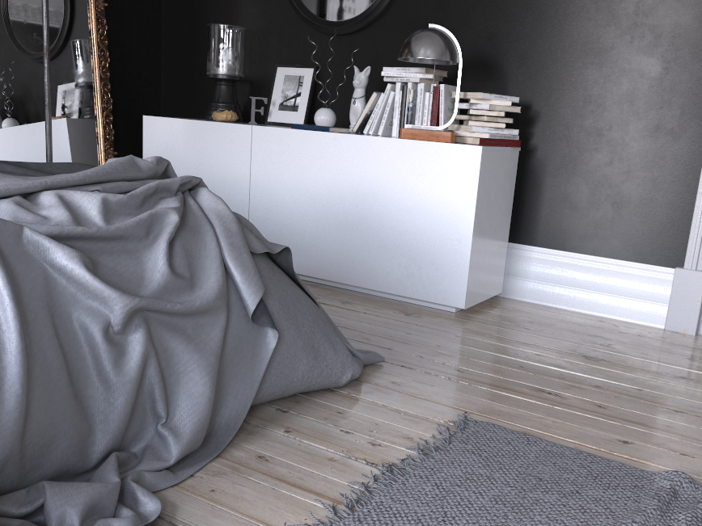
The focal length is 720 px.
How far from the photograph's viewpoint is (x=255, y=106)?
511 centimetres

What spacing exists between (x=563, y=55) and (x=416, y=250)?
134 centimetres

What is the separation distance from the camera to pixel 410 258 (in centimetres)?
386

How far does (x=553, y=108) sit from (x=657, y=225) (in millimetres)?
853

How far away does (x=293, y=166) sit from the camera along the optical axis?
13.8 ft

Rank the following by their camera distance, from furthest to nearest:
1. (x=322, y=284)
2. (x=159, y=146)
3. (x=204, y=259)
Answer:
1. (x=159, y=146)
2. (x=322, y=284)
3. (x=204, y=259)

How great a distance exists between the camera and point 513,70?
4.10 metres

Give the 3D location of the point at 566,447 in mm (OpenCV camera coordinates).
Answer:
(685, 586, 2241)

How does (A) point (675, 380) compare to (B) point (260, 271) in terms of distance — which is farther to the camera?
(A) point (675, 380)

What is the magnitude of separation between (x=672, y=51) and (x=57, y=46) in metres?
3.66

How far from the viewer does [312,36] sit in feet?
15.7

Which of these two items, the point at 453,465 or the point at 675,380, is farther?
the point at 675,380

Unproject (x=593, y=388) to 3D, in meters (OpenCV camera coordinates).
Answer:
(0.96, 0.50, 2.81)

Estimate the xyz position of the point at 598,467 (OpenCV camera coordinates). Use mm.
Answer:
(746, 615, 2116)

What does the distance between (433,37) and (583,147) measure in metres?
1.04

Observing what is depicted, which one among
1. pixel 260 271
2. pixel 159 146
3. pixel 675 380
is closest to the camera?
pixel 260 271

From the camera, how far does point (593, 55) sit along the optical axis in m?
3.85

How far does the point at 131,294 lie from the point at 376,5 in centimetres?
306

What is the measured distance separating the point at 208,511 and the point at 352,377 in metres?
0.95

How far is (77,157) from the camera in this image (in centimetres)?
485

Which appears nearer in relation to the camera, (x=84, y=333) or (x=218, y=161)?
(x=84, y=333)

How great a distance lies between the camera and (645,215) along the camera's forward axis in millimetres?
3807

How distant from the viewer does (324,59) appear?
4.76m
